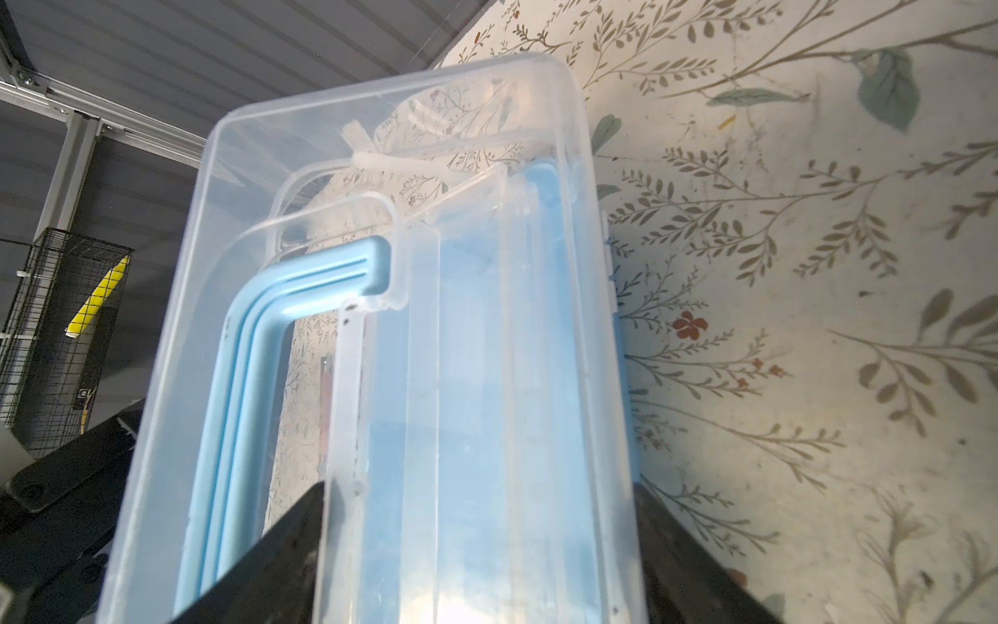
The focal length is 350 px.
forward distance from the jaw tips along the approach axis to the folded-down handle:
35 millimetres.
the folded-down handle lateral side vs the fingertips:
Left.
